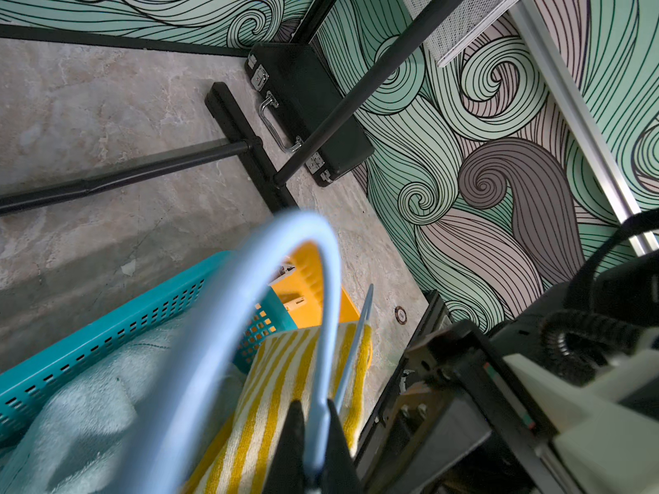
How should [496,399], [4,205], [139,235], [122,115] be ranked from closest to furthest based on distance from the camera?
[496,399] < [4,205] < [139,235] < [122,115]

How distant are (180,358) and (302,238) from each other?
0.034 meters

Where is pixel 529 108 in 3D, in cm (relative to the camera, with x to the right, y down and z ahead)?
(38.3, -25.0, 56.6)

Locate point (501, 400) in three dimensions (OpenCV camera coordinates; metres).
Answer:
(0.077, 0.065, 0.128)

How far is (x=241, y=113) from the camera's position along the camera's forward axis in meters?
0.495

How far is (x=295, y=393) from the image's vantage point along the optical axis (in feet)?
0.799

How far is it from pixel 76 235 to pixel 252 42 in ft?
1.870

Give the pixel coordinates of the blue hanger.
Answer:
(221, 304)

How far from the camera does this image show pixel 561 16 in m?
0.499

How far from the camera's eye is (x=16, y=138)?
11.58 inches

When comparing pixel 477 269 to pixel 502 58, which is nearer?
pixel 502 58

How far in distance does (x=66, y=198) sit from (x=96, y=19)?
0.305 m

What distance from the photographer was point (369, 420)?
0.490 metres

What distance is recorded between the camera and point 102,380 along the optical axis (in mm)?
199

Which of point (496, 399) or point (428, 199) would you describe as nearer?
point (496, 399)

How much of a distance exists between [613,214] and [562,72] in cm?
26.9

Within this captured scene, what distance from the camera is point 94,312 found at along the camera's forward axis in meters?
0.289

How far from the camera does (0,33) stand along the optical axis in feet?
1.067
